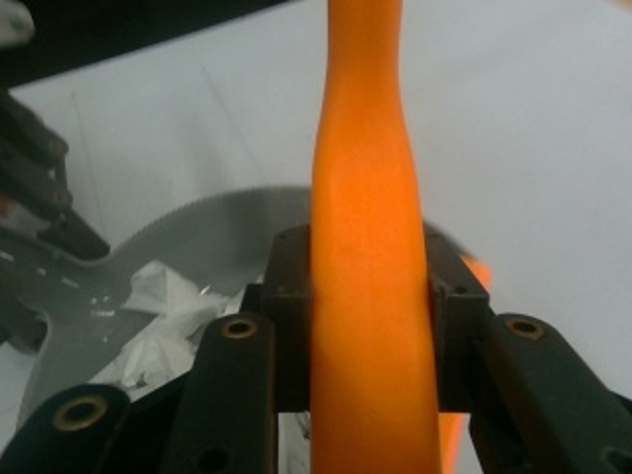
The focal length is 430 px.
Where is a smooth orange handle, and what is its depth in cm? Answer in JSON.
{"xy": [374, 390], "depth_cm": 7.2}
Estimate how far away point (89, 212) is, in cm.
24.5
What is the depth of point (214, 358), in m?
0.064
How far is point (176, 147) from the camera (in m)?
0.271
